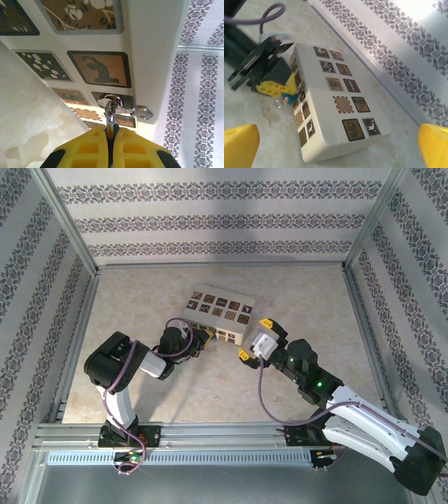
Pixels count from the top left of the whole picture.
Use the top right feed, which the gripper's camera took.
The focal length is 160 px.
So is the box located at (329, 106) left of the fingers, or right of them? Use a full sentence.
Measured against the claw, the box located at (329, 106) lies left.

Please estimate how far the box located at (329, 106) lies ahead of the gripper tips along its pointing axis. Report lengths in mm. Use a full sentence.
The box located at (329, 106) lies ahead of the gripper tips, along the gripper axis, by 171 mm.

